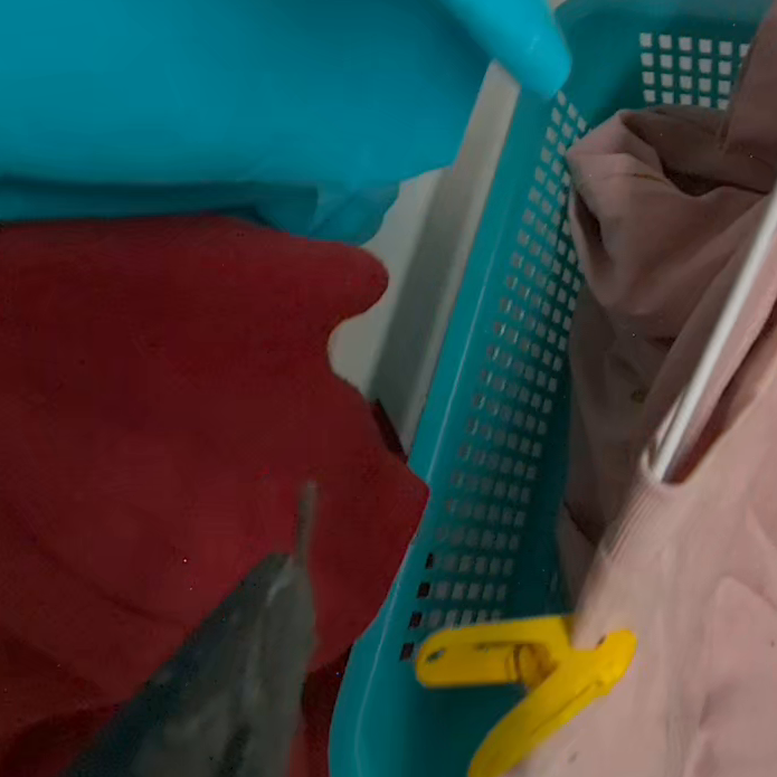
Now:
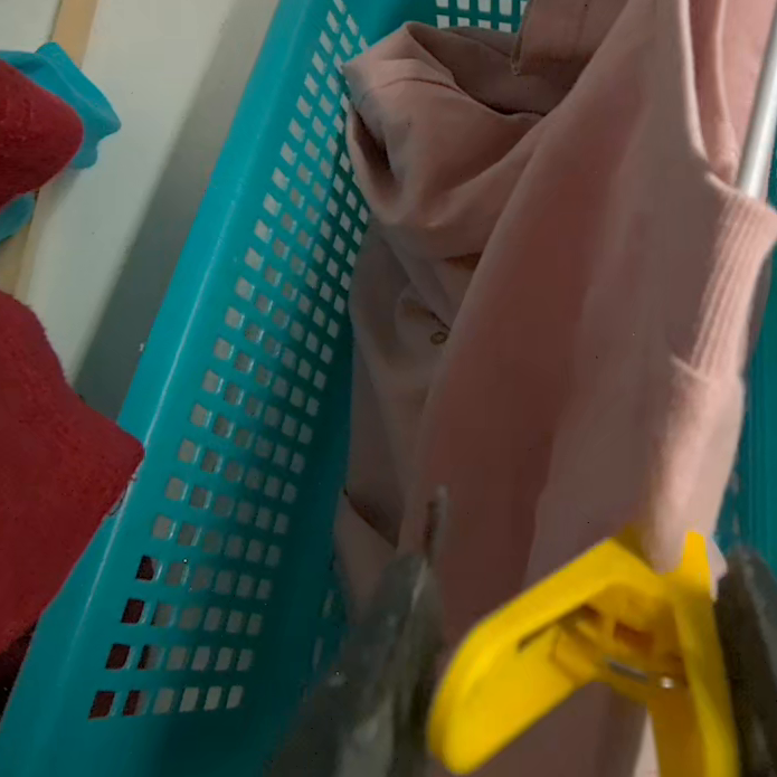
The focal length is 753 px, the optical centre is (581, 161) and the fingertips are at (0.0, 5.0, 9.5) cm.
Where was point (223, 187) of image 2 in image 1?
[475, 275]
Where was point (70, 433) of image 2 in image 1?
[389, 488]
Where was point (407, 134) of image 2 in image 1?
[619, 227]
